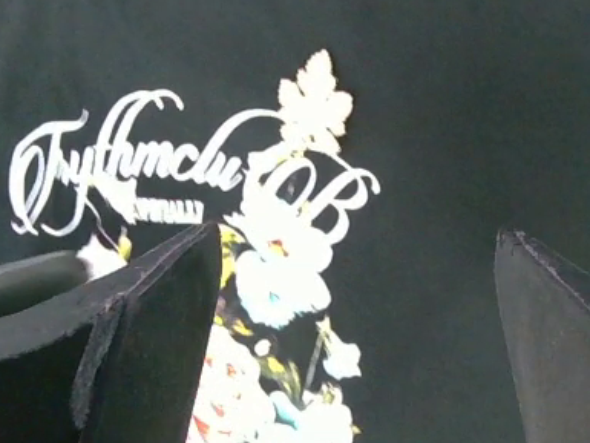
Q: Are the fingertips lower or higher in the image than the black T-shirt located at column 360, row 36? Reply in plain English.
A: In the image, the fingertips appear lower than the black T-shirt located at column 360, row 36.
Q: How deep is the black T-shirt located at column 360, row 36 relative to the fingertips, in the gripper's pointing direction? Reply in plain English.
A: The axial distance from the jaws to the black T-shirt located at column 360, row 36 is 12.1 cm.
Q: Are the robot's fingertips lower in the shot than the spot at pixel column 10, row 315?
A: No.
